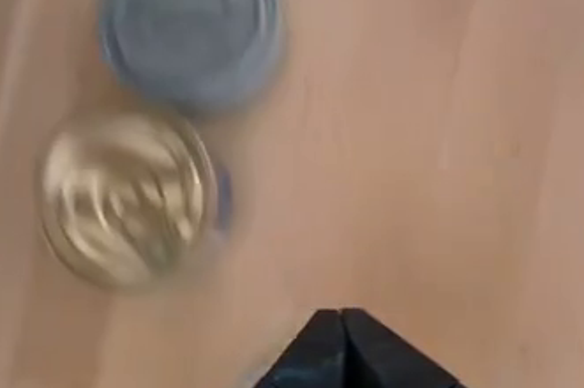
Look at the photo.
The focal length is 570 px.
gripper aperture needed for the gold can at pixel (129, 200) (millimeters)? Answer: roughly 79 millimeters
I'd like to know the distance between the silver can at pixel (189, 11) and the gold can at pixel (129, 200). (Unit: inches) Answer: Close to 3.6 inches.
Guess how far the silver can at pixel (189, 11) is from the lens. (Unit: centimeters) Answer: Around 25.9 centimeters.
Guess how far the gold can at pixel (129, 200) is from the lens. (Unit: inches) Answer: It's roughly 10.0 inches from the lens.
